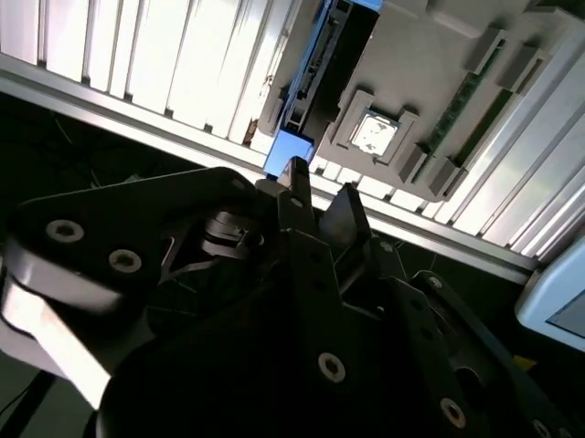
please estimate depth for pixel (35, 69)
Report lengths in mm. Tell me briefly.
It's about 327 mm away.
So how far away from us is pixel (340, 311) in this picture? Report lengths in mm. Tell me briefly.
It's 80 mm away.
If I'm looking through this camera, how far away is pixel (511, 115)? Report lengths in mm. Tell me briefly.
Somewhere near 338 mm.
